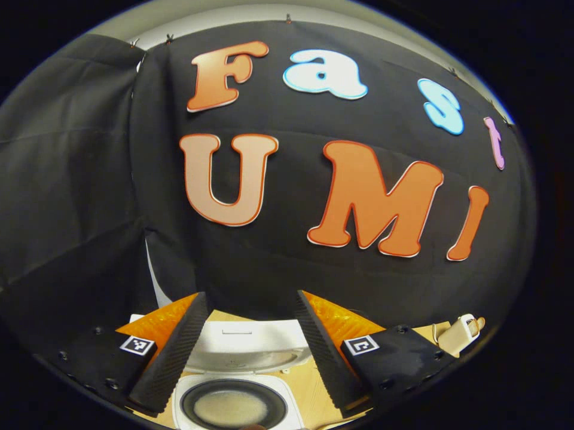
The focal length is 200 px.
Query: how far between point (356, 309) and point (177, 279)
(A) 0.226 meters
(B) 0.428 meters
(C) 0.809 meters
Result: C
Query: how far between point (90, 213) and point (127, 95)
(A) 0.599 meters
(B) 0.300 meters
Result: A
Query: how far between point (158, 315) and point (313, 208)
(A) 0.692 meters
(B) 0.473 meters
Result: B
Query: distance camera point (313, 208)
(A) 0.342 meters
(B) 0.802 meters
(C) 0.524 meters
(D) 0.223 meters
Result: C
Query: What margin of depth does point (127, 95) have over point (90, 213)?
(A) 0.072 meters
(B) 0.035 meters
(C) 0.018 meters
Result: A
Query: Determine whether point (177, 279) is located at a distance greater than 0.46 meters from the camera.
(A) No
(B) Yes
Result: B
